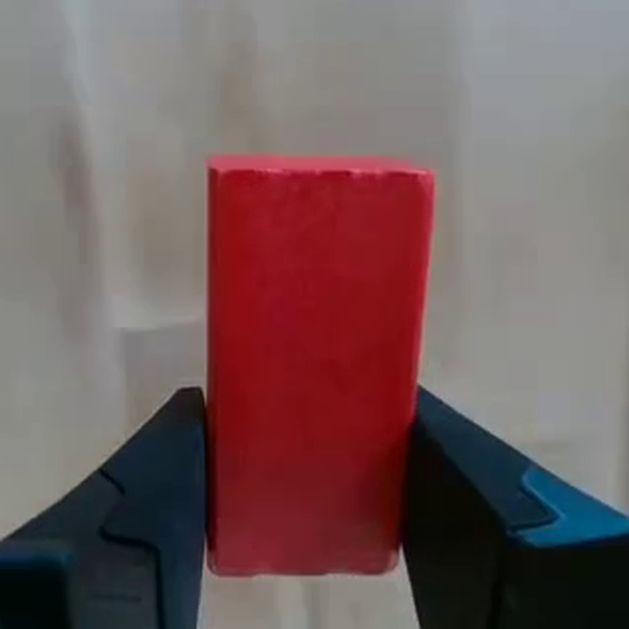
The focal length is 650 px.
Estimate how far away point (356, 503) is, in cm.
9.3
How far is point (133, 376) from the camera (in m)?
0.172
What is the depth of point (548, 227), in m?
0.162
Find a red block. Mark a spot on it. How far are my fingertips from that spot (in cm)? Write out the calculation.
Where the fingertips would meet: pixel (296, 413), depth: about 10.9 cm
Red block: pixel (320, 221), depth: about 8.2 cm
Forward = object depth - fingertip depth = 8.2 - 10.9 = -2.7 cm
Right of the fingertips: about 0.0 cm
Down from the fingertips: about -2.9 cm
Total distance = sqrt(forward^2 + right^2 + down^2) = sqrt((-2.7)^2 + 0.0^2 + (-2.9)^2) = 4.0 cm
